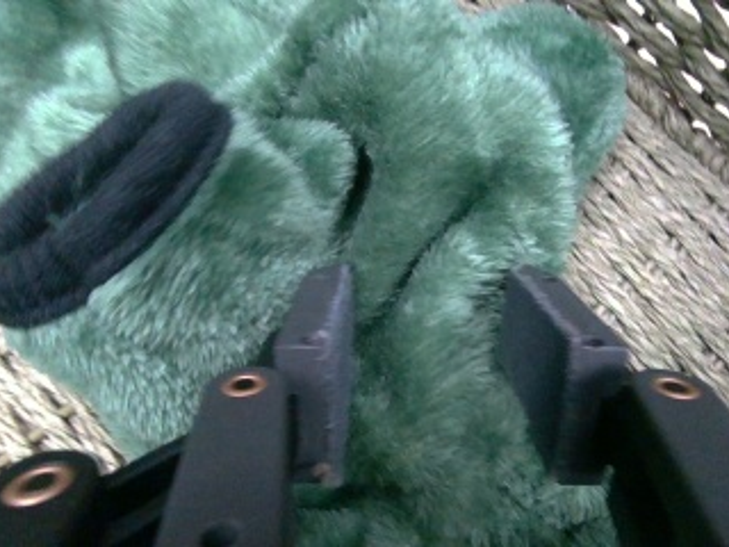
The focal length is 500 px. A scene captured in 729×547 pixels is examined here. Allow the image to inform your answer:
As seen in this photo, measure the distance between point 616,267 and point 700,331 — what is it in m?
0.028

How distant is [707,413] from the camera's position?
0.060 metres

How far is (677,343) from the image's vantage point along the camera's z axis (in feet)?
0.423

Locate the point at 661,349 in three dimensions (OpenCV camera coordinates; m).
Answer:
(0.080, 0.021, 0.129)

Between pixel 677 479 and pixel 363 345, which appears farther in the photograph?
pixel 363 345

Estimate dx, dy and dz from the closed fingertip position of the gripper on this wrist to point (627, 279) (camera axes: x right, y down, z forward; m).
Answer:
(0.058, -0.006, 0.019)

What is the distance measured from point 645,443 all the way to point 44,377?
146mm

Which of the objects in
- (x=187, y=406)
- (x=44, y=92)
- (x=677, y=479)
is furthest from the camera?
(x=44, y=92)

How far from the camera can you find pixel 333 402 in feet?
0.250

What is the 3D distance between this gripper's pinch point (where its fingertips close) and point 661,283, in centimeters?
6.9

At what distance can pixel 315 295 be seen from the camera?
0.291 feet

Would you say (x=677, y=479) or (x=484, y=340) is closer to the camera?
(x=677, y=479)

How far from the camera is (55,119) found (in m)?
0.118

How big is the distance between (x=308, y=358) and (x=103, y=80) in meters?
0.107

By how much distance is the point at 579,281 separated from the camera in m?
0.132

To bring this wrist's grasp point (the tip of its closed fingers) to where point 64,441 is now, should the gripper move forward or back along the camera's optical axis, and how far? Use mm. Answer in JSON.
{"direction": "forward", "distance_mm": 22}

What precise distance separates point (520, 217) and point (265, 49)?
7.6 cm

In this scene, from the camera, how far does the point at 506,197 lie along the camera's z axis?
0.314ft

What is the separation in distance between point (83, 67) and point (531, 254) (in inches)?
4.88

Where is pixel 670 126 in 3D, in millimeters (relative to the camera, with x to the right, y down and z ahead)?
(86, -41, 134)

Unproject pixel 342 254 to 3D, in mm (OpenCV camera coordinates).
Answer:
(-5, -4, 107)

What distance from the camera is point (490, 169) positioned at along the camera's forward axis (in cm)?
9.6

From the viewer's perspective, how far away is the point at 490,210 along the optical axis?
0.097m

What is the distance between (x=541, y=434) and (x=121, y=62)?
137 millimetres

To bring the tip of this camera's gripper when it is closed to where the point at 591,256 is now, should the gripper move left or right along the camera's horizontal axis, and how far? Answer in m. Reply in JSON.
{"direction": "right", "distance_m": 0.048}

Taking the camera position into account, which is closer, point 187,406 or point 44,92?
point 187,406

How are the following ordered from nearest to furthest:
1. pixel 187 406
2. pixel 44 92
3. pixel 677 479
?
pixel 677 479 < pixel 187 406 < pixel 44 92
